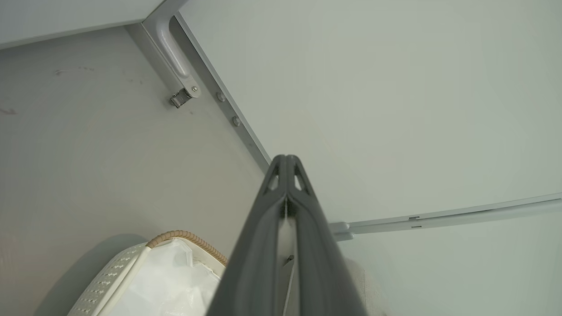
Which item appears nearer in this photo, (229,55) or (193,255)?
(193,255)

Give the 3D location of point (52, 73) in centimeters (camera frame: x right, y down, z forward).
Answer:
(-41.8, -15.5, 37.6)

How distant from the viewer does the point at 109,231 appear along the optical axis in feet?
1.34

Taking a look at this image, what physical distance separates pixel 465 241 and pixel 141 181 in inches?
42.87

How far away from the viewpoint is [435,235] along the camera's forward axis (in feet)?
2.75

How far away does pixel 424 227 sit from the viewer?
833 mm

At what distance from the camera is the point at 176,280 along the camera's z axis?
441 mm

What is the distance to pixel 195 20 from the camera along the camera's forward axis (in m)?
0.58

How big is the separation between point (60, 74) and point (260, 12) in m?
0.44

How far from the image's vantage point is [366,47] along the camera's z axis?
51.8 cm

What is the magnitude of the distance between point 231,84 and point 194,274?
512 millimetres

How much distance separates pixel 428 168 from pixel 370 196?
0.21m

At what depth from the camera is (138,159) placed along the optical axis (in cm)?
48.3

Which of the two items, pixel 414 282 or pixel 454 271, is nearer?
pixel 454 271

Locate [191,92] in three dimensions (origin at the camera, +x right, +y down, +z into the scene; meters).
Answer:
(-0.231, -0.171, 0.564)

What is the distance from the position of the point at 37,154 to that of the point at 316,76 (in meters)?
0.59

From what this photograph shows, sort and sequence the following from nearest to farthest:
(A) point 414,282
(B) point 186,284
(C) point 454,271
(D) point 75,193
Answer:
(D) point 75,193 < (B) point 186,284 < (C) point 454,271 < (A) point 414,282

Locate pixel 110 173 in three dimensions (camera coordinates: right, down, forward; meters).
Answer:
(-0.338, 0.032, 0.430)

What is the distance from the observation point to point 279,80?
625 mm

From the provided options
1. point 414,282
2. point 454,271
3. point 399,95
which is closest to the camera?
point 399,95

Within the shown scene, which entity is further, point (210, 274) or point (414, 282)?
point (414, 282)

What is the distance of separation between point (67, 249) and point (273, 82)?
1.874 feet

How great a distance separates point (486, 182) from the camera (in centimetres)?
65.4
